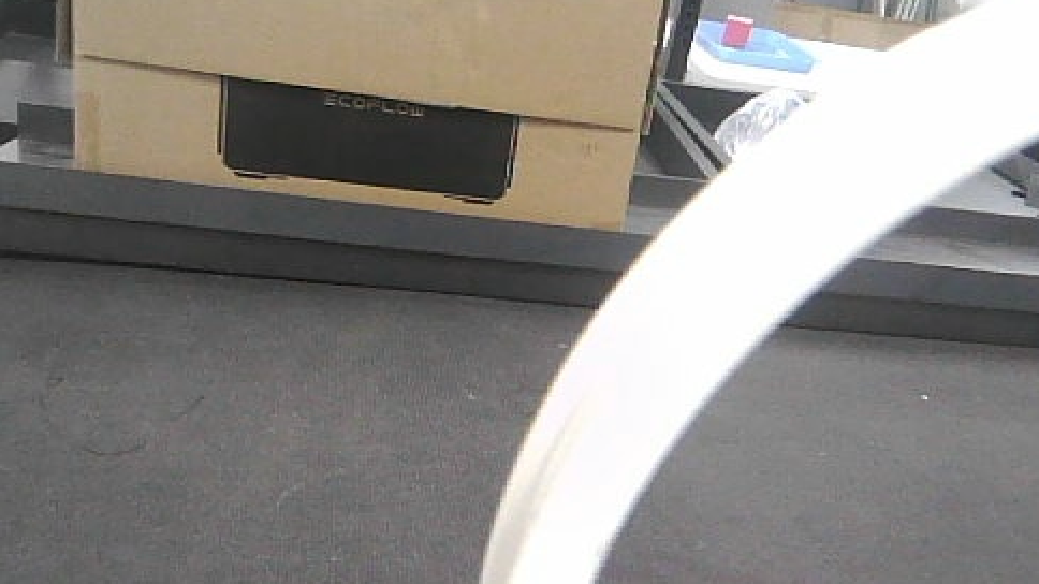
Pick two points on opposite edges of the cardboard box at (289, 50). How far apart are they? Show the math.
True size ~ 45.5 cm
Edge pixels: (72, 23), (649, 96)
Apparent size = sqrt((649 - 72)**2 + (96 - 23)**2) = 582 px
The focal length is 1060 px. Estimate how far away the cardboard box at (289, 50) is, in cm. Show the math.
Depth = focal length * true size / apparent size = 1060 * 45.5 / 582 = 82.9 cm
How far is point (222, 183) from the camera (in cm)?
87.0
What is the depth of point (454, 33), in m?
0.841
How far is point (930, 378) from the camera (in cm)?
93.1
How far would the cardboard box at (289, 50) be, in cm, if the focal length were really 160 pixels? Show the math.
Depth = focal length * true size / apparent size = 160 * 45.5 / 582 = 12.5 cm
